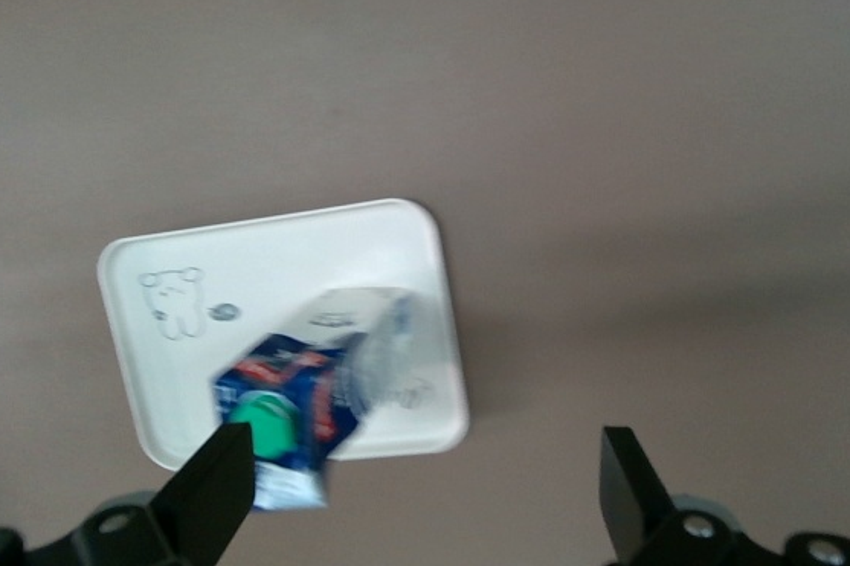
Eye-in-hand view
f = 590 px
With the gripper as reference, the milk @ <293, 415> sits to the left.
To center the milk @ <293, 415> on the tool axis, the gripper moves 8.0 centimeters to the left and 5.3 centimeters down.
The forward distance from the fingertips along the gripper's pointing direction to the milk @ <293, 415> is 13.4 centimeters.
